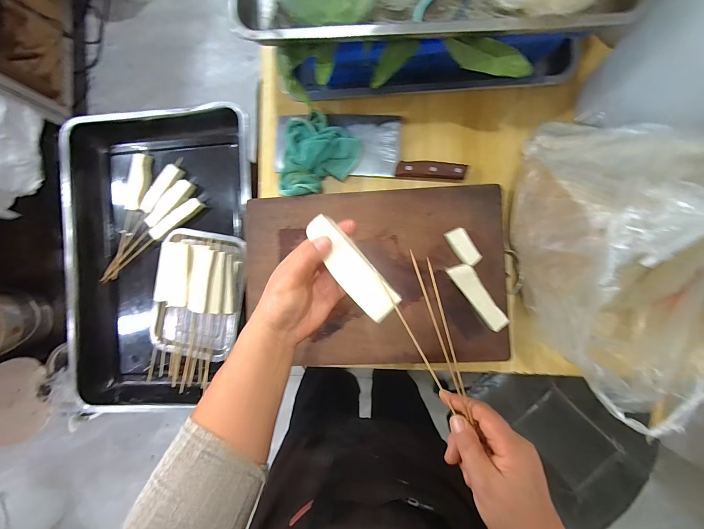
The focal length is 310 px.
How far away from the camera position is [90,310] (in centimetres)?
67.3

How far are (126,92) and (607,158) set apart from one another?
182.3cm

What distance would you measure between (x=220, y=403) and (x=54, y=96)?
1586 mm

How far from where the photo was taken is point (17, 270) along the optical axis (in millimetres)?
1058

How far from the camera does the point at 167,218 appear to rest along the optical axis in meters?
0.656

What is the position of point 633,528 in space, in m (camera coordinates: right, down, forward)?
(1.113, 1.042, 1.243)

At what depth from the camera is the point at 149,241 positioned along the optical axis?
0.685m

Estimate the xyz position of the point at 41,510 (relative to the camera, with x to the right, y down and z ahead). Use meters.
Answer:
(-1.338, 1.061, 1.337)

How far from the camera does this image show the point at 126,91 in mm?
1429

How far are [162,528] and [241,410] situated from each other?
10.4 cm

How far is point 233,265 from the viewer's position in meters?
0.630

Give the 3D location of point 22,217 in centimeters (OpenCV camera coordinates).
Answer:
(-106.6, -15.3, 100.7)

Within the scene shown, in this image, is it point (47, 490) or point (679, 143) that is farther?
point (47, 490)

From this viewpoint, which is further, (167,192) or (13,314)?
(13,314)

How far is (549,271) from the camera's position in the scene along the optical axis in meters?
0.421

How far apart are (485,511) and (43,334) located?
1590 mm

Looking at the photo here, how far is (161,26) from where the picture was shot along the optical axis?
1383 mm

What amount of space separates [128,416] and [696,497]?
2655 millimetres

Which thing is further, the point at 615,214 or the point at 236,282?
the point at 236,282

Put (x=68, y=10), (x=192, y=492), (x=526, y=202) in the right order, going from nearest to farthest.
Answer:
(x=192, y=492) < (x=526, y=202) < (x=68, y=10)

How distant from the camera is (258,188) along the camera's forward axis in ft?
1.962

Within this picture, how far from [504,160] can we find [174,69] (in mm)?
1606

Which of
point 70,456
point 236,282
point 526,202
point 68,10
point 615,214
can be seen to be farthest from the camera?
point 70,456
